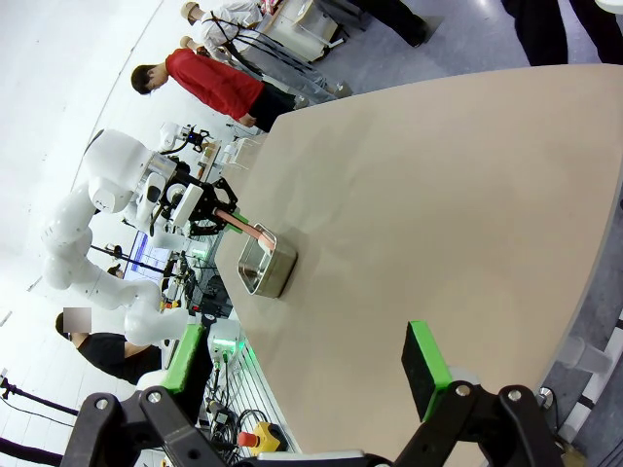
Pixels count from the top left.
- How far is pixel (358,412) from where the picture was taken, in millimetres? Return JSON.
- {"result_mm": 402}
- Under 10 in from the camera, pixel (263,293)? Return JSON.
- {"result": false}
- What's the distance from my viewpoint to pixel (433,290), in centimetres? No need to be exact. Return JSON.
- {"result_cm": 38}
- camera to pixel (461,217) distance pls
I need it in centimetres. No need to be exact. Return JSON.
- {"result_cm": 38}
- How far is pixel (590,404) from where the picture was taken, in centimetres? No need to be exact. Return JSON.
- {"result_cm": 71}
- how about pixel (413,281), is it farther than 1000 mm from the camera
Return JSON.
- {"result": false}
